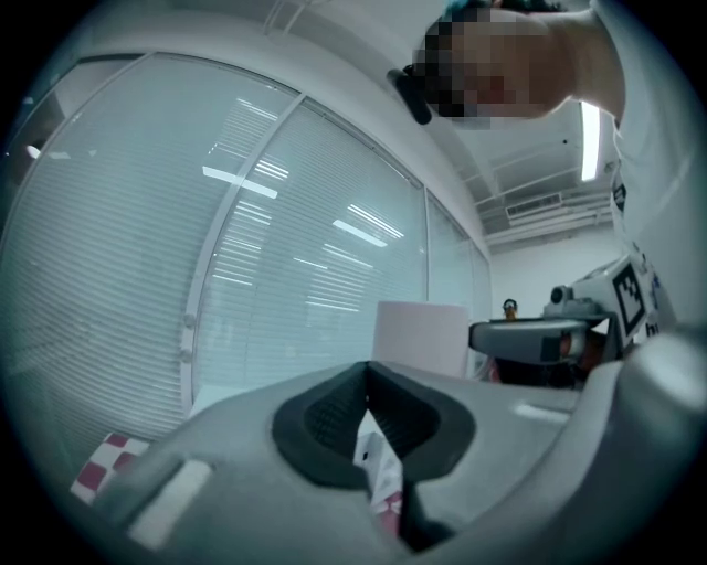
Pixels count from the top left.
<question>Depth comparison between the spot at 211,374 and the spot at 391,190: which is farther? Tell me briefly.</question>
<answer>It's the spot at 391,190.</answer>
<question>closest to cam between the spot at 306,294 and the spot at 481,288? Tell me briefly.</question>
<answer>The spot at 306,294.</answer>
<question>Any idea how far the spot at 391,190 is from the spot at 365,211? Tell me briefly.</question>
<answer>365 mm</answer>
